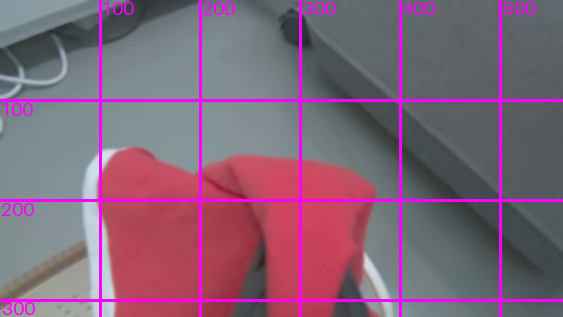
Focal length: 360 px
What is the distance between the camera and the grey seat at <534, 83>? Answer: 28.7 cm
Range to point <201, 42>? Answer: 62.2 cm
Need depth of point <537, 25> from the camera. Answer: 27.0 cm
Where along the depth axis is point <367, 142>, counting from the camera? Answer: 53.5 cm
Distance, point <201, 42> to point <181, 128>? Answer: 18.3 cm
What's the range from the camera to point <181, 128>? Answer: 51.8 cm
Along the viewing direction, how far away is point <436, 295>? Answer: 41.2 cm
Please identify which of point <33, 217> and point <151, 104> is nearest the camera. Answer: point <33, 217>
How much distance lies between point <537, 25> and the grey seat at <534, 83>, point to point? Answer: 4.6 cm
